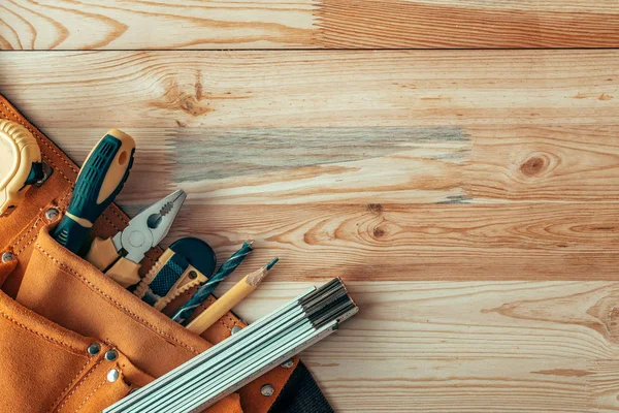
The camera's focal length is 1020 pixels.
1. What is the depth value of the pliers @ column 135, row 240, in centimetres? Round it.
The pliers @ column 135, row 240 sits about 85 centimetres away.
